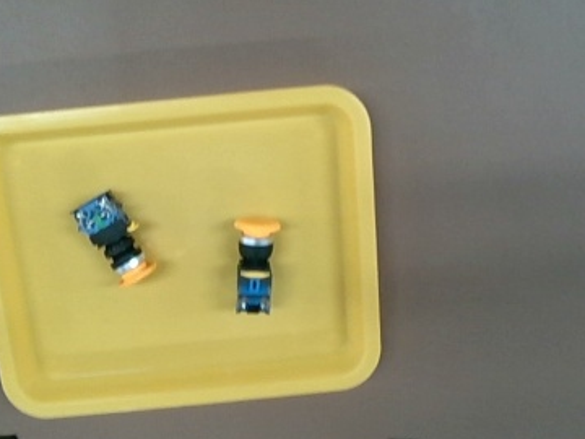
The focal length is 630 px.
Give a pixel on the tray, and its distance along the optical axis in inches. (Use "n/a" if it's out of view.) x=36, y=337, 21.8in
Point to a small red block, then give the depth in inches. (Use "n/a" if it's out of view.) n/a
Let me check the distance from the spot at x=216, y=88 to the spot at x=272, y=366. approximately 10.0in
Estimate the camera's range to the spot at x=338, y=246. approximately 22.1in
